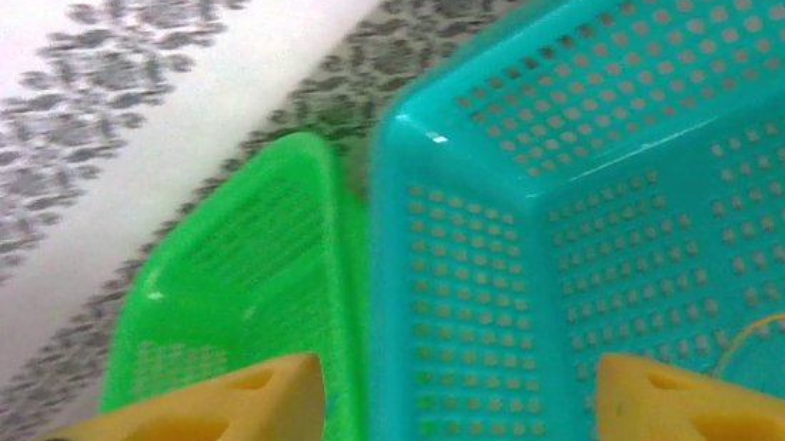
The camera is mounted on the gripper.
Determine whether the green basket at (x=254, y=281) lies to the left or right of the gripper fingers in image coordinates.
left
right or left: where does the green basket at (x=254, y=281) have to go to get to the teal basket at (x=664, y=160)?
right
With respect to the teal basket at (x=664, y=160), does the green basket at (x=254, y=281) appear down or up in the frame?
down
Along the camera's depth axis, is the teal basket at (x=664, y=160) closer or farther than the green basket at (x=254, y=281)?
closer
